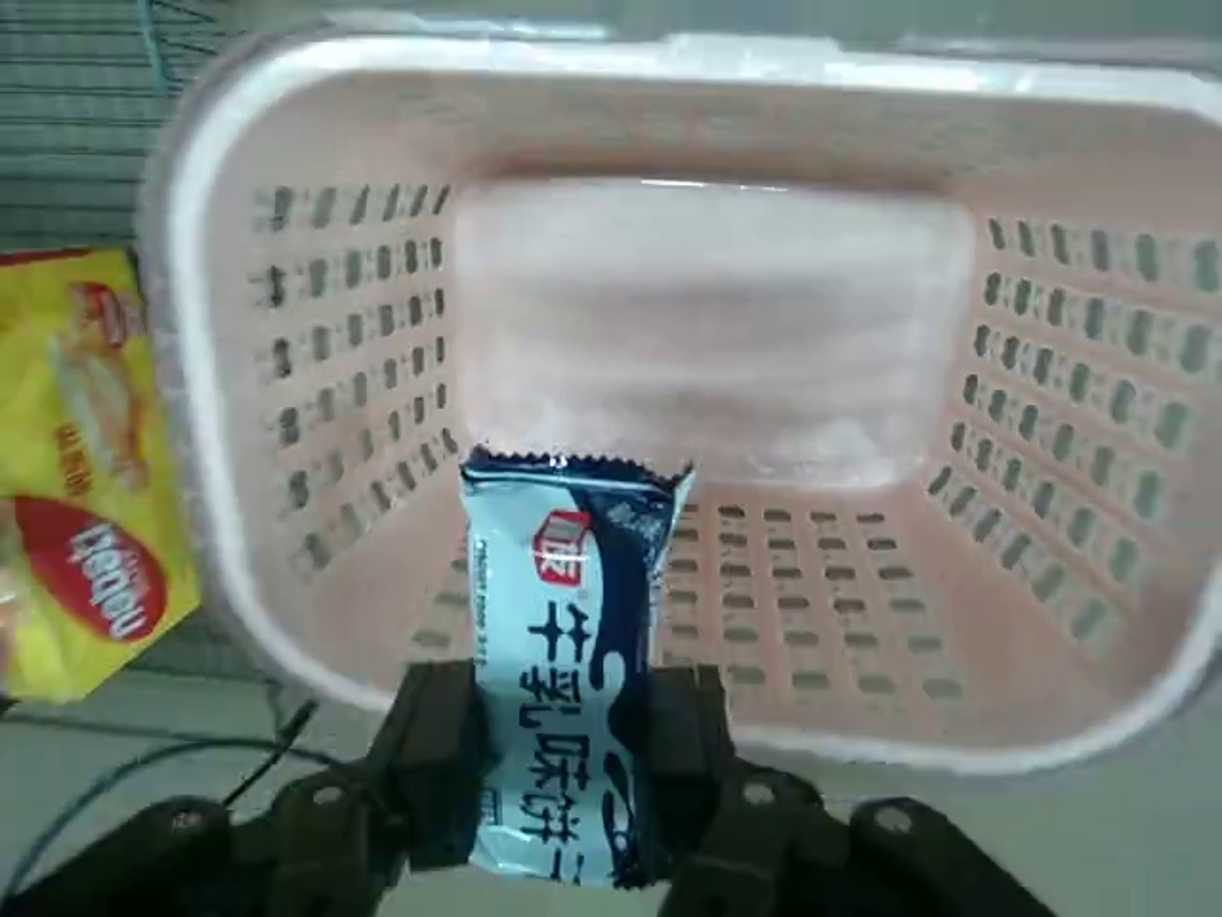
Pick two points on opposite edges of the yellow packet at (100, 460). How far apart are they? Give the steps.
Real span ≈ 20.8 cm
Opposite edges: (100, 249), (100, 684)
Apparent span = 684 - 249 = 435 px
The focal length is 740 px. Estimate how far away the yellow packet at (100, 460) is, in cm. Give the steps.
Depth = focal length * real span / apparent span = 740 * 20.8 / 435 = 35.4 cm
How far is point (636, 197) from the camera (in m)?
0.328
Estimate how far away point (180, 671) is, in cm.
44.8
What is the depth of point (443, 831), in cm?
10.7
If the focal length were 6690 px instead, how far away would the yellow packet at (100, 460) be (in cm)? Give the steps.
Depth = focal length * real span / apparent span = 6690 * 20.8 / 435 = 319.9 cm
